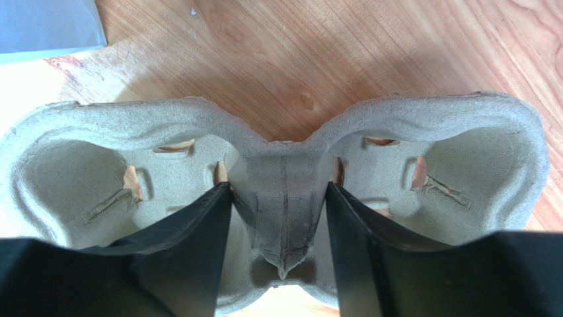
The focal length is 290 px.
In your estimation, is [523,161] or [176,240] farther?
[523,161]

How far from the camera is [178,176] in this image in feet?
0.49

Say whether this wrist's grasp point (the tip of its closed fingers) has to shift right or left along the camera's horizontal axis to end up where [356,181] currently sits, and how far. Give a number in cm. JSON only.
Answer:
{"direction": "right", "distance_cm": 4.3}

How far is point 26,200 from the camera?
0.348 ft

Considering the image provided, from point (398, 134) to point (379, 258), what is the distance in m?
0.06

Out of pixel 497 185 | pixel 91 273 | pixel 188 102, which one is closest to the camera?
pixel 91 273

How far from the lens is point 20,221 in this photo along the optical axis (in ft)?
0.35

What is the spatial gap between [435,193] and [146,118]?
0.468ft

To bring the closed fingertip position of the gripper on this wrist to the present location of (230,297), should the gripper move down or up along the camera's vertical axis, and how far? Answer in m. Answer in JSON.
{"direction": "down", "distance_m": 0.047}

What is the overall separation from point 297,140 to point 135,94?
8.2 cm

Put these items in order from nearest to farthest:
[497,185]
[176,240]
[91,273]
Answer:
1. [91,273]
2. [176,240]
3. [497,185]

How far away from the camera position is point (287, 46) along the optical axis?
0.421ft

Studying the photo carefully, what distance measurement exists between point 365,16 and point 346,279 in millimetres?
109

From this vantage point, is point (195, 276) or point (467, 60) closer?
point (195, 276)

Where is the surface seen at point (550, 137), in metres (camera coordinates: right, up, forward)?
(0.149, 0.010, 0.155)

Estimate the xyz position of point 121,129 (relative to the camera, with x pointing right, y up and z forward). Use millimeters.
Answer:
(-56, 10, 101)

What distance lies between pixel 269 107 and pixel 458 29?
0.09 m

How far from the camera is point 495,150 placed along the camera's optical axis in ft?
0.39

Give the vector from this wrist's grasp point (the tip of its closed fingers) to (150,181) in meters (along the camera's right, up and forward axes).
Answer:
(-0.067, 0.004, 0.002)

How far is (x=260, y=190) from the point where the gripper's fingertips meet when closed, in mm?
42

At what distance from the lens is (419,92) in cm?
14.0

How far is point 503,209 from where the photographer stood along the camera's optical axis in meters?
0.12

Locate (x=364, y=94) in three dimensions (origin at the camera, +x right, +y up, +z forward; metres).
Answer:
(0.042, 0.031, 0.139)

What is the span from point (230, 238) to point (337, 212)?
0.06m

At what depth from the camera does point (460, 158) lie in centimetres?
13.5

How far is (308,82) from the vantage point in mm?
136
